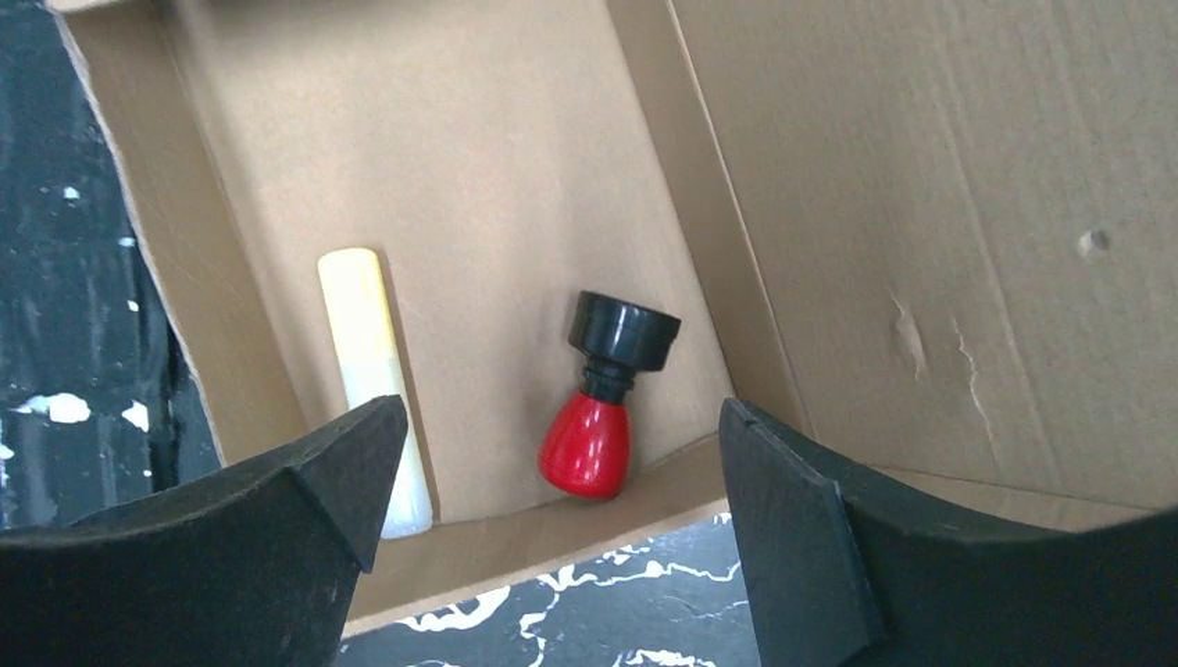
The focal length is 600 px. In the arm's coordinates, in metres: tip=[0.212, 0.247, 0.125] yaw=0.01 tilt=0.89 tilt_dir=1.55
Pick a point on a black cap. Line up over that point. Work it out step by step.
Black cap: pixel (624, 334)
Where the gripper would land: (558, 384)
Offset right in the picture: about 0.024 m
Offset up in the picture: about 0.021 m
Picture right, in the arm's axes = (cos(yaw), sin(yaw)) = (cos(0.01), sin(0.01)) = (1.000, 0.010)
Picture up, in the arm's axes = (-sin(yaw), cos(yaw)) = (-0.010, 1.000)
Move = offset right * picture right + offset up * picture up = 0.024 * (1.000, 0.010) + 0.021 * (-0.010, 1.000) = (0.024, 0.021) m
Target = tip + move = (0.212, 0.247) + (0.024, 0.021) = (0.236, 0.268) m
Length of the move = sqrt(0.024^2 + 0.021^2) = 0.032 m
Lined up before the move (within 0.02 m)? 0.032 >= 0.02, so no
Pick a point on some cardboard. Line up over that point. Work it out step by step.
Cardboard: pixel (864, 181)
Where the gripper would land: (558, 384)
Offset right in the picture: about 0.081 m
Offset up in the picture: about 0.059 m
Picture right, in the arm's axes = (cos(yaw), sin(yaw)) = (cos(0.01), sin(0.01)) = (1.000, 0.010)
Picture up, in the arm's axes = (-sin(yaw), cos(yaw)) = (-0.010, 1.000)
Move = offset right * picture right + offset up * picture up = 0.081 * (1.000, 0.010) + 0.059 * (-0.010, 1.000) = (0.080, 0.060) m
Target = tip + move = (0.212, 0.247) + (0.080, 0.060) = (0.292, 0.307) m
Length of the move = sqrt(0.080^2 + 0.060^2) = 0.100 m
Lined up before the move (within 0.02 m)? 0.100 >= 0.02, so no
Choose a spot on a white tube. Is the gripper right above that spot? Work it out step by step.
White tube: pixel (349, 278)
Where the gripper would land: (558, 384)
Offset right in the picture: about -0.087 m
Offset up in the picture: about 0.045 m
Picture right, in the arm's axes = (cos(yaw), sin(yaw)) = (cos(0.01), sin(0.01)) = (1.000, 0.010)
Picture up, in the arm's axes = (-sin(yaw), cos(yaw)) = (-0.010, 1.000)
Move = offset right * picture right + offset up * picture up = -0.087 * (1.000, 0.010) + 0.045 * (-0.010, 1.000) = (-0.087, 0.044) m
Target = tip + move = (0.212, 0.247) + (-0.087, 0.044) = (0.125, 0.291) m
Length of the move = sqrt((-0.087)^2 + 0.044^2) = 0.097 m
Lined up (within 0.02 m)? 0.097 >= 0.02, so no
